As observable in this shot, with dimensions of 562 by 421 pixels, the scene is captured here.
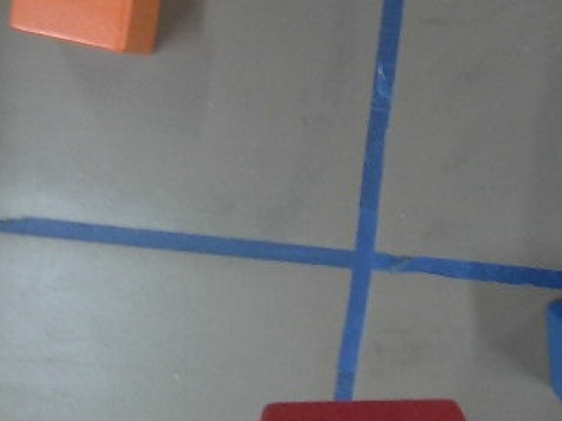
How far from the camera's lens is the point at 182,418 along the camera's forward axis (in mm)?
383

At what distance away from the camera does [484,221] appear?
353 mm

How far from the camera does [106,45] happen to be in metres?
0.301

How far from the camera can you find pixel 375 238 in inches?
14.09

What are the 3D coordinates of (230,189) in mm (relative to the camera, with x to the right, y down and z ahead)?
(-25, -10, 358)

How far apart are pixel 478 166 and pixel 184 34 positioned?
0.155 m

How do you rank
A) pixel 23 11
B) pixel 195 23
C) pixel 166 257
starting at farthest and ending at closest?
1. pixel 166 257
2. pixel 195 23
3. pixel 23 11

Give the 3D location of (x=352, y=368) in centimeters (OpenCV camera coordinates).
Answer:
(3.8, 8.4, 37.2)

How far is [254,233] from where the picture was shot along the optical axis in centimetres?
36.2

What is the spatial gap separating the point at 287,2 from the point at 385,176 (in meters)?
0.095

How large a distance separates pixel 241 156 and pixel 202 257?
2.19 inches

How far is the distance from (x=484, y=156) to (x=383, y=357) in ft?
0.380

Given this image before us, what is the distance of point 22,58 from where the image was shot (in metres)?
0.353

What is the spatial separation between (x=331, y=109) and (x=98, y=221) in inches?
5.11

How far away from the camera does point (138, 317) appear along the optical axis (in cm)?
37.4

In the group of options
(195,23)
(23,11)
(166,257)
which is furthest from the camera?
(166,257)

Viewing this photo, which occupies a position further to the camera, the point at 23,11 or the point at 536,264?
the point at 536,264

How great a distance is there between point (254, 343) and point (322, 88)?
13.6 cm

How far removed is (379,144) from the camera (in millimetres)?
349

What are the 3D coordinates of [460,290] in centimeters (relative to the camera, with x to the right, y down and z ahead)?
(9.2, 4.1, 36.0)

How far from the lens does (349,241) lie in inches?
14.14

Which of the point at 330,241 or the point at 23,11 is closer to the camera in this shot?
the point at 23,11
